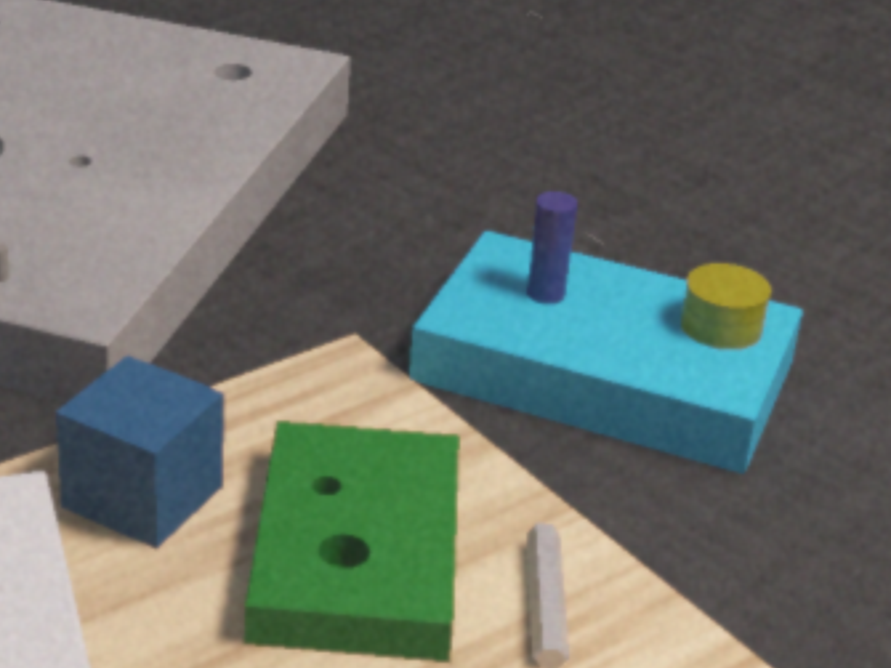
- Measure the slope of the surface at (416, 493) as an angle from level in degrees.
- 0 degrees.
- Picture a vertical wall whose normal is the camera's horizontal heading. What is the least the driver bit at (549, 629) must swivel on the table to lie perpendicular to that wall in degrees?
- 3 degrees.
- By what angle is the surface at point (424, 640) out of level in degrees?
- 90 degrees.
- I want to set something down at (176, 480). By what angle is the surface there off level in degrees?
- 90 degrees.
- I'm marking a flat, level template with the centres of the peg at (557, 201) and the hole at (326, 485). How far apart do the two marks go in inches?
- 3 inches.
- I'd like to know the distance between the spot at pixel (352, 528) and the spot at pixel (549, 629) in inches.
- 2 inches.
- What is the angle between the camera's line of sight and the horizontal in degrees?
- 34 degrees.
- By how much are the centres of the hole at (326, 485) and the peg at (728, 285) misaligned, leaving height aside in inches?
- 4 inches.
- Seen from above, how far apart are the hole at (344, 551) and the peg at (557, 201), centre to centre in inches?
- 4 inches.
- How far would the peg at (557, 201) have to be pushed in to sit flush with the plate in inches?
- 1 inch.
